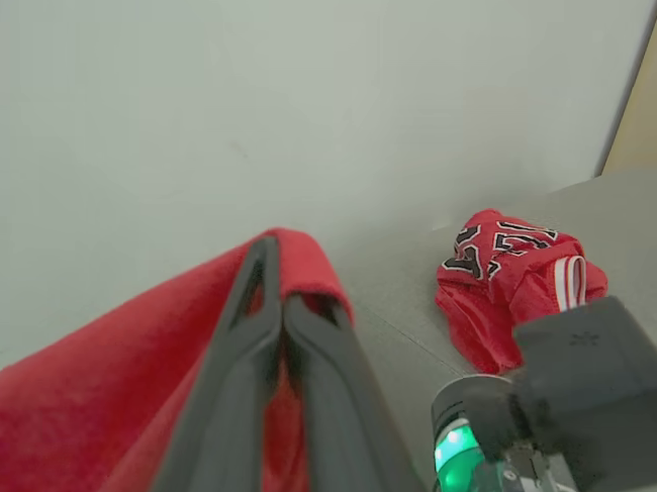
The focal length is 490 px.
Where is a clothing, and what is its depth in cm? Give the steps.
Pixel: (518, 276)
Edge pixels: (450, 329), (565, 233)
Span in the image = sqrt((565 - 450)^2 + (329 - 233)^2) = 150 px
Physical span: about 15.7 cm
Depth = focal length * physical span / span in the image = 490 * 15.7 / 150 = 51.3 cm
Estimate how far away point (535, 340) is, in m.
0.124
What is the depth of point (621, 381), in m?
0.104
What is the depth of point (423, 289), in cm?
60.1
